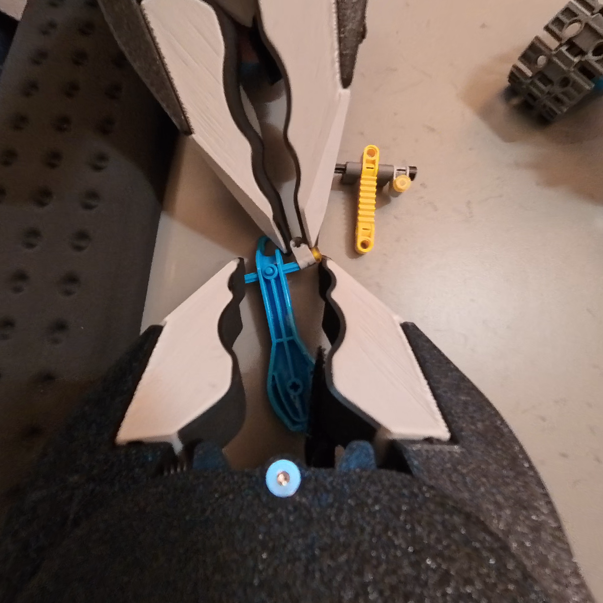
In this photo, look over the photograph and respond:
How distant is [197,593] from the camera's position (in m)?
0.040

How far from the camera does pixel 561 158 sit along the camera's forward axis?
0.173 m

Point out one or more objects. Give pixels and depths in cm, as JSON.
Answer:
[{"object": "yellow toothed beam", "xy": [366, 201], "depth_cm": 15.1}, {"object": "dark studded mat", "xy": [34, 208], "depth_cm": 13.3}]

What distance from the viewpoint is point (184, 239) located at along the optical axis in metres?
0.155

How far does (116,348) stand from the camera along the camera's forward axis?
5.11 inches

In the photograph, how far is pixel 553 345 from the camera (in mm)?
151

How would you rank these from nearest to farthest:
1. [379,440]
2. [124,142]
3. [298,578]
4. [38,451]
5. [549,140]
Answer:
[298,578] < [379,440] < [38,451] < [124,142] < [549,140]

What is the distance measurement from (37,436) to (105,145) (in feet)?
0.455

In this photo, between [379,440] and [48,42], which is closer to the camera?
[379,440]

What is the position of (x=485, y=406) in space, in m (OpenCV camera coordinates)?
(0.043, 0.024, 0.071)

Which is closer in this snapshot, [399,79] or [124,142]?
[124,142]

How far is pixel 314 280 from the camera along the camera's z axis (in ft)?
0.503

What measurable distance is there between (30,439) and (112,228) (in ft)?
0.313

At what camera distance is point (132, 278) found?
0.138 m

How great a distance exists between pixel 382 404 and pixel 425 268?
0.350 ft

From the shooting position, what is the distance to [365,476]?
53 millimetres

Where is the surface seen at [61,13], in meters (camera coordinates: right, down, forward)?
(-0.141, -0.169, 0.158)

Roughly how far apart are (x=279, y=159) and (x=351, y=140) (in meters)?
0.044
